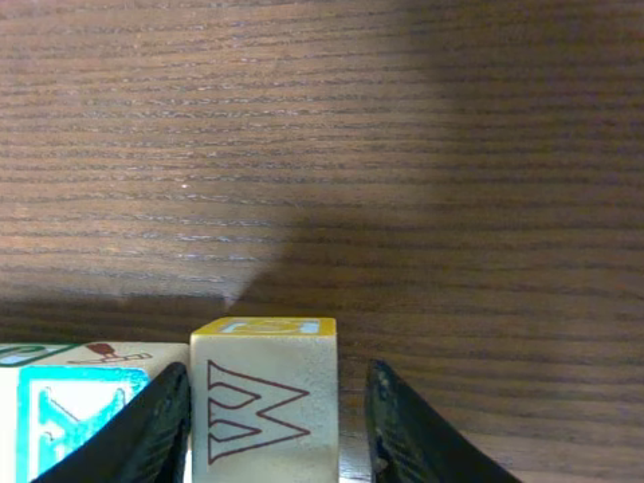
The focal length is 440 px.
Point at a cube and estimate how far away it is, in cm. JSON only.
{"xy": [263, 357], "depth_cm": 8.5}
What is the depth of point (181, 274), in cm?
11.9
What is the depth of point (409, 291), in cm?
11.1
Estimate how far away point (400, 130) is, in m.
0.11
